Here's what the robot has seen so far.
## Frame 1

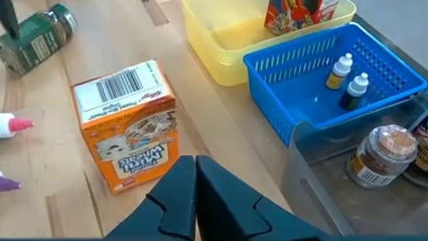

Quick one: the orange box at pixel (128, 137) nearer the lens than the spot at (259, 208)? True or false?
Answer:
false
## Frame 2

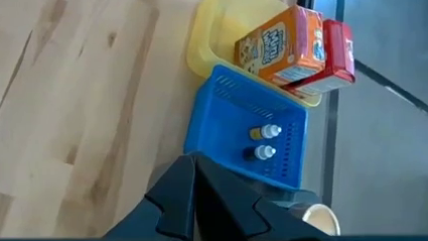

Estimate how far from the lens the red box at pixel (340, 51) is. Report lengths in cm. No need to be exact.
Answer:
40
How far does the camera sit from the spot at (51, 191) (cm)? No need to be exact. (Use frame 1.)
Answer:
32
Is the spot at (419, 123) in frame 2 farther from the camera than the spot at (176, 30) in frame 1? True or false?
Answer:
true
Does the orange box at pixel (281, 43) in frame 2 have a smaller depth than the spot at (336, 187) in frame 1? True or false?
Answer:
false
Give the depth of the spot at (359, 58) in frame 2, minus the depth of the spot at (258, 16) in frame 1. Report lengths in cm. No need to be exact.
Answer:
173
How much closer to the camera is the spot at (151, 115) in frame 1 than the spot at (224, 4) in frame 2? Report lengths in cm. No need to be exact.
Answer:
24
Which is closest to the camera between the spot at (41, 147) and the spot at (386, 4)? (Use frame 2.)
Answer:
spot at (41, 147)
